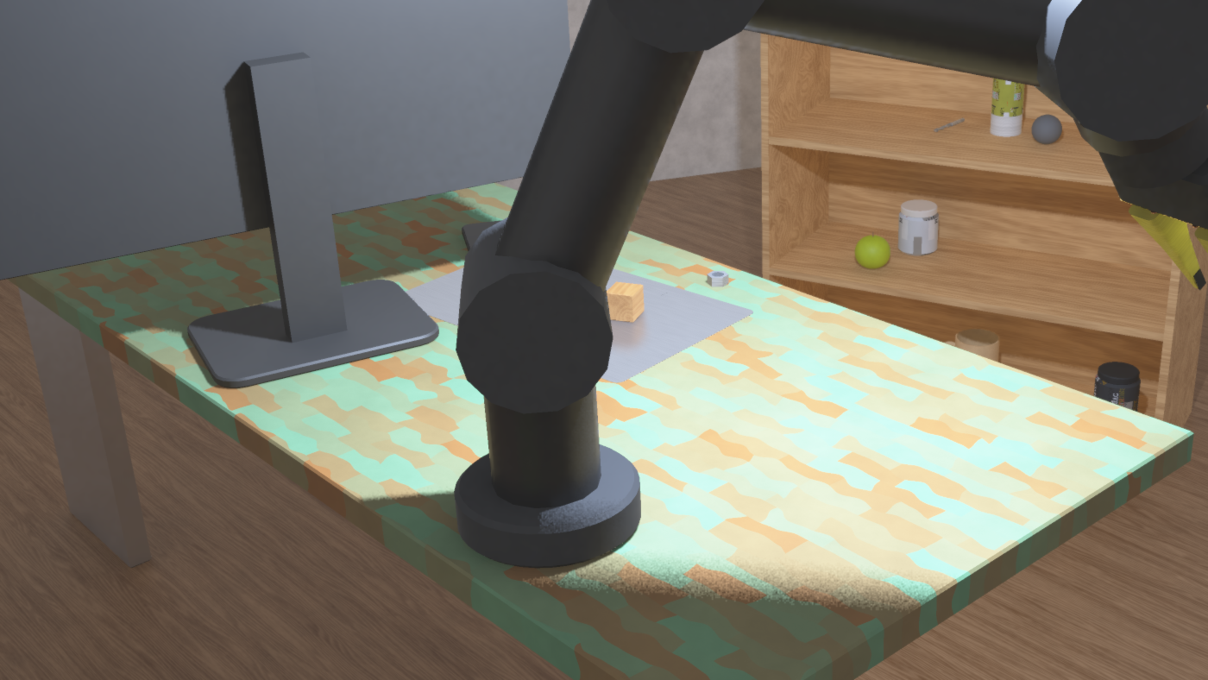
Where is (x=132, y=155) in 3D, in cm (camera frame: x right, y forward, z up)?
(-42.2, 134.5, 16.5)

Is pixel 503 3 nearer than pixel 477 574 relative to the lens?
No

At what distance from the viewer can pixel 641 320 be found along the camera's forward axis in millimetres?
1477

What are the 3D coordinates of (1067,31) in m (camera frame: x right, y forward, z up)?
(0.267, 0.865, 0.177)

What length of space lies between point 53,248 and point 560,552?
1.907 feet

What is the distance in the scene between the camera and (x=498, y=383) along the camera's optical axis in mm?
1032

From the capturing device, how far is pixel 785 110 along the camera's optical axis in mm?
3075

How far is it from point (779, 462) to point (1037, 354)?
2180 mm

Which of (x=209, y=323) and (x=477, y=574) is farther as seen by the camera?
(x=209, y=323)

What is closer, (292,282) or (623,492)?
(623,492)

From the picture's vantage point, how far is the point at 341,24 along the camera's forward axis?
4.544 ft

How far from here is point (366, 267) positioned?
1.648 metres

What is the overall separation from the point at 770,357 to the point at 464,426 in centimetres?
29.4

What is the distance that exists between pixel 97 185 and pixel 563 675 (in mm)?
1324

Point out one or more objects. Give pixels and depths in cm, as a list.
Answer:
- monitor (262, 143): 136.6 cm

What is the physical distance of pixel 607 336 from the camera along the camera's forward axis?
102.2 centimetres

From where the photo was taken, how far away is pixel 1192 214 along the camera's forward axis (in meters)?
1.004

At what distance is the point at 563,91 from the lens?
39.19 inches
